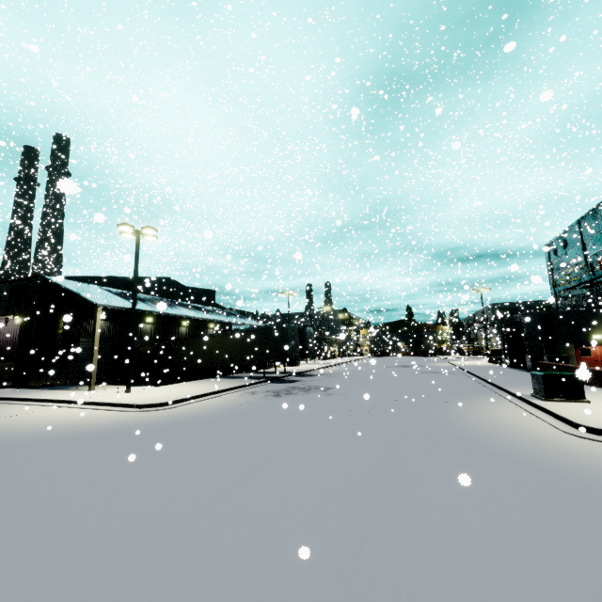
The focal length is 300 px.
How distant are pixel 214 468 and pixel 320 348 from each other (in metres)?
66.2

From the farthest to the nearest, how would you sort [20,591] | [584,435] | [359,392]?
1. [359,392]
2. [584,435]
3. [20,591]

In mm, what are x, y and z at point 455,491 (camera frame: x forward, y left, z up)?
(5406, -2779, -3421)

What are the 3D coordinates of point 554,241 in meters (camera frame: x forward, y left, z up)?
(36.97, -31.13, 7.34)

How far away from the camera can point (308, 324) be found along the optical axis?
235 ft

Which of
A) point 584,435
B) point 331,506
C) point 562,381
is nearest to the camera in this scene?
point 331,506

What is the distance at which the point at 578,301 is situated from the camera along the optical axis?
3259 cm

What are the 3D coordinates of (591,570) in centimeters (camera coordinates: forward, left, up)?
(345, -333, -309)

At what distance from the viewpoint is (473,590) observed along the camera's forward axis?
126 inches

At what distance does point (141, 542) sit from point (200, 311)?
96.3ft

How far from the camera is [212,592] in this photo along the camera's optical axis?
10.7 ft

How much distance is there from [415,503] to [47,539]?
18.1 ft

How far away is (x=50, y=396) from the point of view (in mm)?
16656

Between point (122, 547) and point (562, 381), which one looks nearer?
point (122, 547)

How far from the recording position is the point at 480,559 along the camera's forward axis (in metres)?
3.68

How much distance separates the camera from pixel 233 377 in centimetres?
2572

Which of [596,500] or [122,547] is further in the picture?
[596,500]

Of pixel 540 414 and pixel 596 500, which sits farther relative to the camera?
pixel 540 414

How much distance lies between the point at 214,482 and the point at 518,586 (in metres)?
4.94

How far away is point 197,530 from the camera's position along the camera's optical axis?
4.39 m

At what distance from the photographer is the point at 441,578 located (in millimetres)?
3395

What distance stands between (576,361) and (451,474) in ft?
83.5

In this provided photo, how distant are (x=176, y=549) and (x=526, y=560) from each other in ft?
14.4
